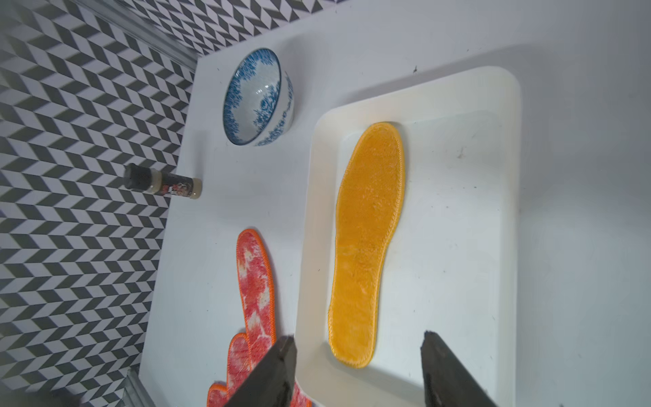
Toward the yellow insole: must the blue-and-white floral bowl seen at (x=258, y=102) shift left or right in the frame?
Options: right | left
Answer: right
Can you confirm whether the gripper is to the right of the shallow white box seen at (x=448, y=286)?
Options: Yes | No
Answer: No
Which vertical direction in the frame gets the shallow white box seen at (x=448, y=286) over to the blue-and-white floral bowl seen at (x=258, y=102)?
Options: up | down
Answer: up
